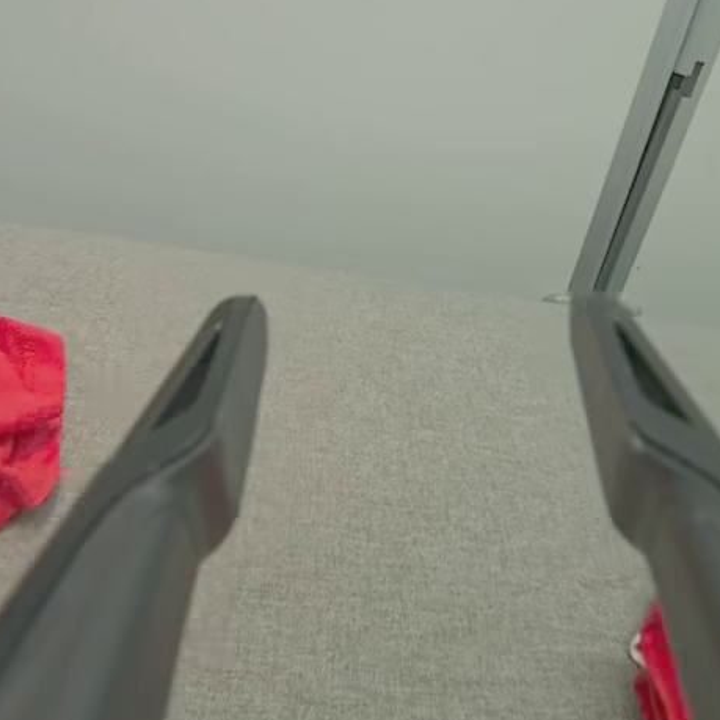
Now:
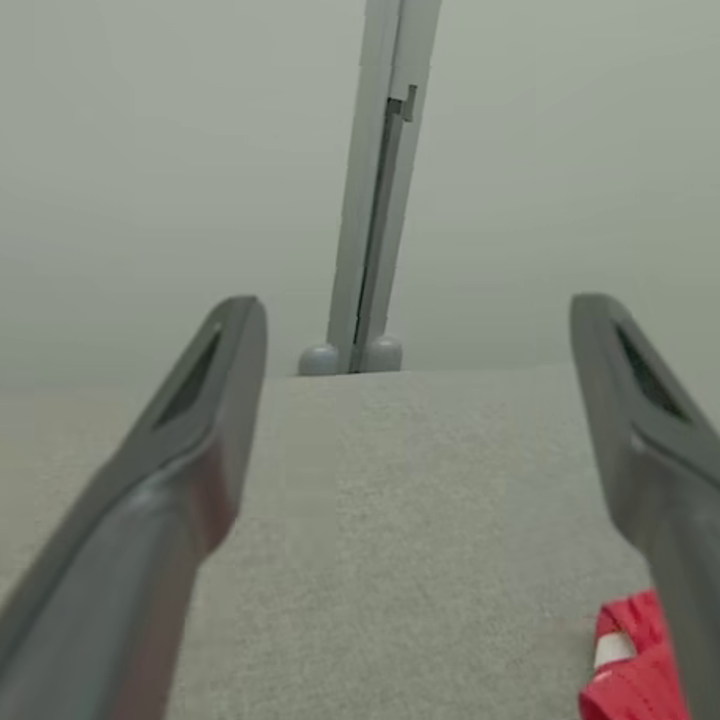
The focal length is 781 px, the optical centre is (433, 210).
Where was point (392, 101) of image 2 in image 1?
[676, 76]
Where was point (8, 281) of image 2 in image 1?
[321, 182]
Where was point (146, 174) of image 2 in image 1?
[447, 109]
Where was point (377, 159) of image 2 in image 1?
[650, 127]
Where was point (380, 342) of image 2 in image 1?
[617, 300]
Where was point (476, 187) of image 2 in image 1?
out of view
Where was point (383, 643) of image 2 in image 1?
hidden
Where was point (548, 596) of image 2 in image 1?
out of view
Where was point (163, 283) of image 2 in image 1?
[442, 207]
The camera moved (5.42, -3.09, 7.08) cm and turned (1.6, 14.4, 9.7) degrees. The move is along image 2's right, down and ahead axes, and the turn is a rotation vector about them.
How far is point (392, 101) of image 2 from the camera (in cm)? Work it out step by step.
Same point in image 1: (676, 76)
Lens distortion: small
Corrected for the turn = (676, 76) rotated by (-1.6, -14.4, -9.7) degrees = (450, 82)
Parallax in x = 450 - 392 = 58 px
Pixels from centre = 450 - 433 = 17 px
Depth = (focal length * move right - pixels from centre * move ahead) / parallax = (781 * 5.42 - 17 * 7.08) / 58 = (4233.02 - 120.36) / 58 = 4112.66 / 58 = 70.9 cm
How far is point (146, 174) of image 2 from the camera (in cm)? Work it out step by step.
Same point in image 1: (447, 109)
Lens distortion: small
Corrected for the turn = (447, 109) rotated by (-1.6, -14.4, -9.7) degrees = (232, 144)
Parallax in x = 232 - 146 = 86 px
Pixels from centre = 232 - 433 = -201 px
Depth = (focal length * move right - pixels from centre * move ahead) / parallax = (781 * 5.42 - (-201) * 7.08) / 86 = (4233.02 - (-1423.08)) / 86 = 5656.1 / 86 = 65.8 cm
